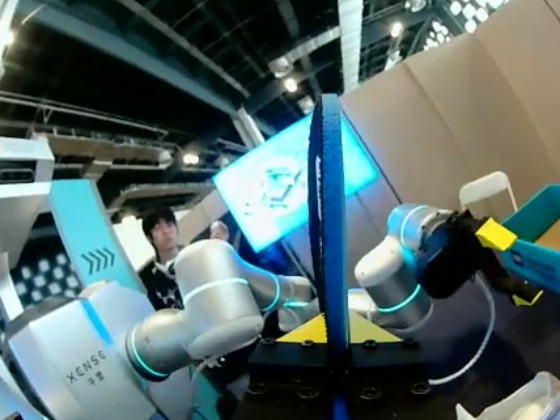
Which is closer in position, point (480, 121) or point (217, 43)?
point (480, 121)

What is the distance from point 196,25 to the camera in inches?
145.14

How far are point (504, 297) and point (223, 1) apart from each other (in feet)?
15.876

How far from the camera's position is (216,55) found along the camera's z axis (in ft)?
15.262

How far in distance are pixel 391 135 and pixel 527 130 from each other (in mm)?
1276

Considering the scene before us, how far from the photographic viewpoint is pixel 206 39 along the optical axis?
4136 mm

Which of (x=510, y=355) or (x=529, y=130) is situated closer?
(x=510, y=355)

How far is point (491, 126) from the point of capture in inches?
65.51

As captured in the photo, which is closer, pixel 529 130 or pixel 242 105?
pixel 529 130

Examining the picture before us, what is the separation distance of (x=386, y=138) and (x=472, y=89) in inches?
34.56

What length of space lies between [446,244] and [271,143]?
172.1 cm

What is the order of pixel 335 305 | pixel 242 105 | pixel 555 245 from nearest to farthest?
pixel 335 305
pixel 555 245
pixel 242 105

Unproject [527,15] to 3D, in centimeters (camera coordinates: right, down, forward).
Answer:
(170.4, -151.4, 100.1)

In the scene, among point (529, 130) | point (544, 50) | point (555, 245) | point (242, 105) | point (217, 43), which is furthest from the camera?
point (242, 105)

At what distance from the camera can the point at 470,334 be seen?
530 mm

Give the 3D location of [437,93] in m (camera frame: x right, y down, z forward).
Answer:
(1.191, -0.938, 1.766)

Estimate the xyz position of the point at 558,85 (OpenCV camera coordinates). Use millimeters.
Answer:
(2032, -1004, 1112)

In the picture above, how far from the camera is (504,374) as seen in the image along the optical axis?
1.118 ft

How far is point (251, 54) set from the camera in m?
5.019

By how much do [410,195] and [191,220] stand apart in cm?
207.9

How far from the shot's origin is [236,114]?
573.4 centimetres

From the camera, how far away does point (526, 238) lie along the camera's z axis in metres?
0.615

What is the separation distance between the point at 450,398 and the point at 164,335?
1.909 ft
